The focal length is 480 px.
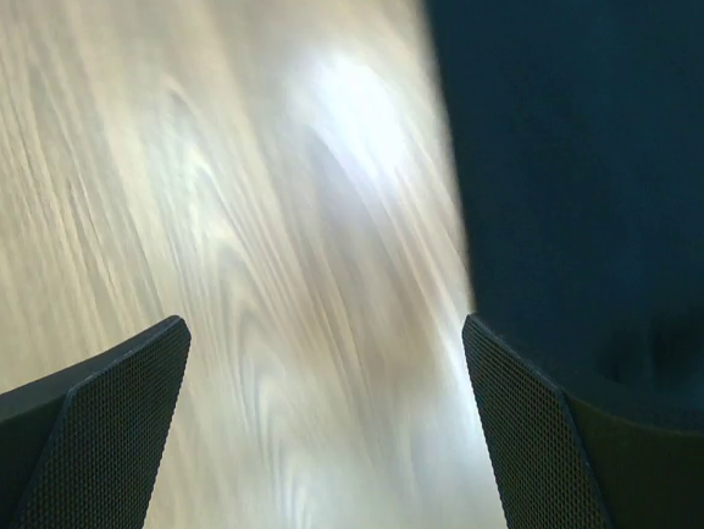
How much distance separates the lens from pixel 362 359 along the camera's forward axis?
25.0 cm

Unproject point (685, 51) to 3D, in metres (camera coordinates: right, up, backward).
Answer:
(0.172, 0.110, -0.251)

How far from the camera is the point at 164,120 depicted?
258mm

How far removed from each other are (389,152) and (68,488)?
0.208 meters

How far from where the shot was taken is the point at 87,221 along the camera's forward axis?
25.7 centimetres

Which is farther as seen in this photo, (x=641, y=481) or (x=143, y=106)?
(x=143, y=106)

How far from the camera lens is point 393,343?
0.819 ft

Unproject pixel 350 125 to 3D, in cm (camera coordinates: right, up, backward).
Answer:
(-0.1, 7.4, -25.5)

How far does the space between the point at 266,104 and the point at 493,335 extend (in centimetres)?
18.7

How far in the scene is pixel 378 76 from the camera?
256 mm

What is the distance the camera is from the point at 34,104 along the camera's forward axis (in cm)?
26.0

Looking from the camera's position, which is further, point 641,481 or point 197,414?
point 197,414

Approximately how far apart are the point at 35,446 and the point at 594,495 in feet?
0.292

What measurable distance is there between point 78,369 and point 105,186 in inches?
7.28

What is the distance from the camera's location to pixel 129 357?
0.110 meters

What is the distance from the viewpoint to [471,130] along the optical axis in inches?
9.78

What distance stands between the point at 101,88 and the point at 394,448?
0.818 ft

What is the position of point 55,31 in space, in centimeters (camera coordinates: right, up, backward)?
(-16.6, 13.0, -26.2)

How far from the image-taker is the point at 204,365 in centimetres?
25.2

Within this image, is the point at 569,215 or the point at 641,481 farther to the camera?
the point at 569,215

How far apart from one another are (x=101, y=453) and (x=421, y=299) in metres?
0.178
